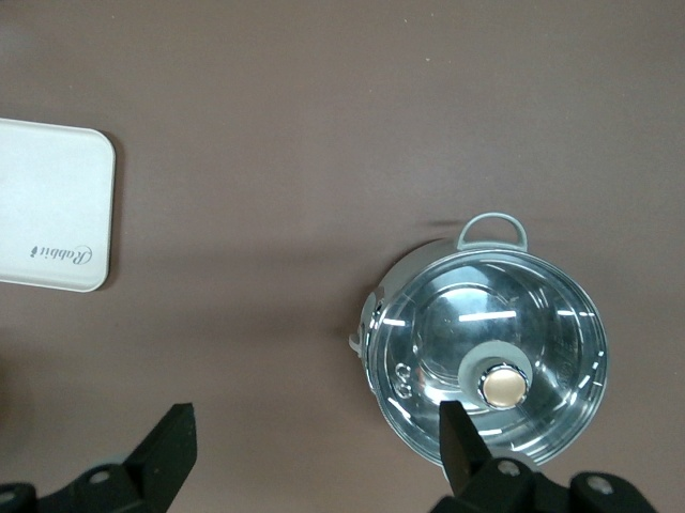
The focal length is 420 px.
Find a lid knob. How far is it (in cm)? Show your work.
Position in the image: (503, 387)
Edge pixels: (482, 397), (525, 375)
Apparent size = sqrt((525 - 482)^2 + (397 - 375)^2) = 48 px
Physical size ≈ 4.3 cm
Depth = focal length * physical size / apparent size = 420 * 4.3 / 48 = 37.6 cm
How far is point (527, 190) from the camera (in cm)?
52.6
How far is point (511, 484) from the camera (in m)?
0.097
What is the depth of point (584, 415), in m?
0.424
